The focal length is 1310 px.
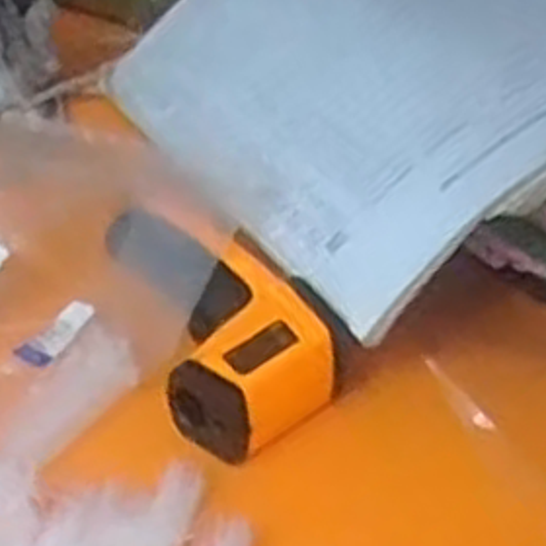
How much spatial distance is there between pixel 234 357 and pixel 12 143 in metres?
0.194

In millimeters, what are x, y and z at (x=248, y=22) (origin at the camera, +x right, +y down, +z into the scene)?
(-13, -126, 684)

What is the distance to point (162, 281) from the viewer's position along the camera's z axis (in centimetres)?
57.1

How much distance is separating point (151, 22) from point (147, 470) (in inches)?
13.15

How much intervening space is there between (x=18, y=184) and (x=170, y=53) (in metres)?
0.135

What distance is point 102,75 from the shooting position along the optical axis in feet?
2.432

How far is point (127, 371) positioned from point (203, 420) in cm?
5.5

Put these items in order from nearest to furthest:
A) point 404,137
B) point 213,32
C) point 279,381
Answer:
point 279,381
point 404,137
point 213,32

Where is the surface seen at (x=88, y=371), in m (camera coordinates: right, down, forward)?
(-0.077, 0.041, 0.543)

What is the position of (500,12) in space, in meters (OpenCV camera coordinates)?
(0.101, -0.115, 0.604)

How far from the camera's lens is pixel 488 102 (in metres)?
0.560

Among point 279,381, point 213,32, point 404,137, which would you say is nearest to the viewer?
point 279,381

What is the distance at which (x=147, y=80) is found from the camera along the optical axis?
0.711 meters

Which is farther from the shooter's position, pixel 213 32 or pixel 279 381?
pixel 213 32

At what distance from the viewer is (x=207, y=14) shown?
70.9 centimetres

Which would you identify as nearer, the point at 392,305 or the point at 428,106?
the point at 392,305

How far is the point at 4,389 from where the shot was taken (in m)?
0.536

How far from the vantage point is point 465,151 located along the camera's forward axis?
0.541m

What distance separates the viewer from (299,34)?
0.659 meters

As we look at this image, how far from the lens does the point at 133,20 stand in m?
0.769

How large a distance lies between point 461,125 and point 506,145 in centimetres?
2.6

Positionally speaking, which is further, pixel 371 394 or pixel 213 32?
pixel 213 32

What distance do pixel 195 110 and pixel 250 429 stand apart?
9.10 inches
